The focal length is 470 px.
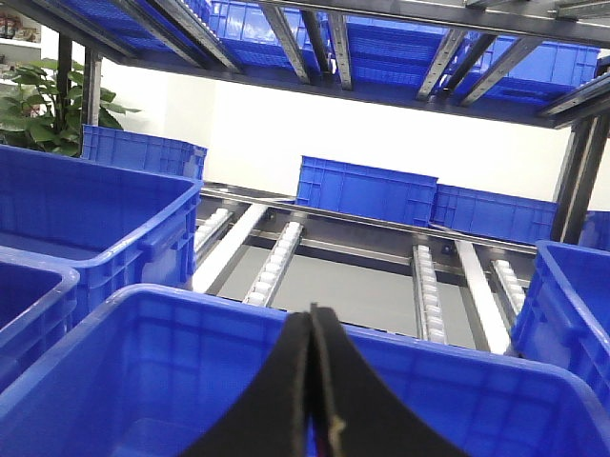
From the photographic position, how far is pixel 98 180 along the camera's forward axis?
2.595 ft

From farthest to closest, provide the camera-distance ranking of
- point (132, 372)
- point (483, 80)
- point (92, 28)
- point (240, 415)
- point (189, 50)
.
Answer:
point (189, 50) > point (92, 28) > point (483, 80) > point (132, 372) > point (240, 415)

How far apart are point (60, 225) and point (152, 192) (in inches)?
7.37

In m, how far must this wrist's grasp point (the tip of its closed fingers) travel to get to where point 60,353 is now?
0.32

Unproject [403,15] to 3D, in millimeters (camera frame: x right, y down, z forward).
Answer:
(229, -456, 1066)

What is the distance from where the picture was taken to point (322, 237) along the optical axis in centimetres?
113.1

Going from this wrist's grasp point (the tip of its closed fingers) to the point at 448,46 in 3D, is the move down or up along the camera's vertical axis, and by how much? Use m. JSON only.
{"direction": "up", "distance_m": 0.492}

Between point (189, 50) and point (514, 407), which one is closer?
point (514, 407)

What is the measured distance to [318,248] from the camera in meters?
1.12

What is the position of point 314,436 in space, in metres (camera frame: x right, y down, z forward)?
(0.003, 0.048, 0.104)

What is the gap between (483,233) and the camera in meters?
1.79

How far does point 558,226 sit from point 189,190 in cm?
159.5

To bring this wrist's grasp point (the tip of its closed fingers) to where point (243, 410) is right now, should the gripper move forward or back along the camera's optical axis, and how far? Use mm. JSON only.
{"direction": "back", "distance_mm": 43}

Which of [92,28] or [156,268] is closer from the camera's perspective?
[156,268]

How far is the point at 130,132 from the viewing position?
1.92 meters

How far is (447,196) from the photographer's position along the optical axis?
70.09 inches

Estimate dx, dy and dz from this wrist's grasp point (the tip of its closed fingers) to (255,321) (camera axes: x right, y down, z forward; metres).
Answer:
(-0.046, 0.066, 0.327)

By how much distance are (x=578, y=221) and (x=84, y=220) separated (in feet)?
5.71

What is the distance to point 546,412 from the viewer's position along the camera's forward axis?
0.42 meters

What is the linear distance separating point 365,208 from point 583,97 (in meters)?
0.85

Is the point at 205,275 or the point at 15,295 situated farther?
the point at 205,275

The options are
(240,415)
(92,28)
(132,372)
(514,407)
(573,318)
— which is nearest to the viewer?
(240,415)

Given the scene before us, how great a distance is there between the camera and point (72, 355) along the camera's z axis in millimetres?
371

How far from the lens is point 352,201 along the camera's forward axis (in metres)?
1.49

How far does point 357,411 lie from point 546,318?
65.3 cm

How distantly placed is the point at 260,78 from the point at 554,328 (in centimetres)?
171.0

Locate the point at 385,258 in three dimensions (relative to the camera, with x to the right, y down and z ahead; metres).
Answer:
(0.198, 0.097, 1.111)
